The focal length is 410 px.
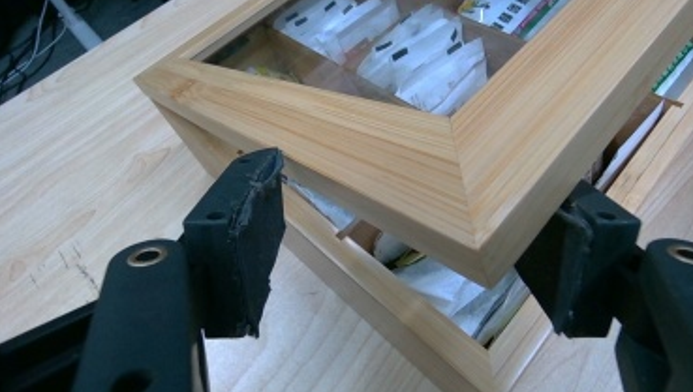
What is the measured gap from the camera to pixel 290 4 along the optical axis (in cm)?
25.8

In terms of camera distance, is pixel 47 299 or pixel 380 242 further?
pixel 47 299

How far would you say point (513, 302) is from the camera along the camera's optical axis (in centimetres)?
15.3

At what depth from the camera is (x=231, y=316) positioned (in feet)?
0.27

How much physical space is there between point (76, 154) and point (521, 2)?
0.34m

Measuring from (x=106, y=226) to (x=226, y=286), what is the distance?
24.4 cm

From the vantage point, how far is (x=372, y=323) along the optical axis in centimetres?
20.6

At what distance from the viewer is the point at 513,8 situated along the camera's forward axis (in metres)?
0.23

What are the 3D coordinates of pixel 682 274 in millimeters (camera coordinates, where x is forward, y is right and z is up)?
(62, 53, -12)

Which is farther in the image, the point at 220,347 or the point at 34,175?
the point at 34,175

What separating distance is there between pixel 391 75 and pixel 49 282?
24.7cm

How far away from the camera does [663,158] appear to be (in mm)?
157

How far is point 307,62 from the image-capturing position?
23.8 centimetres

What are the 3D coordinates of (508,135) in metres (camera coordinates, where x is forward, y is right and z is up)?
(0.086, 0.035, 0.013)

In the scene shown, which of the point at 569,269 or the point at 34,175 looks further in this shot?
the point at 34,175

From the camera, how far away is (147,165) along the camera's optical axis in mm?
304

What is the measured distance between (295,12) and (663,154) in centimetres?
21.5

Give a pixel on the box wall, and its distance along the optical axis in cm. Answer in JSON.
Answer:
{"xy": [415, 338], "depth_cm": 14.2}
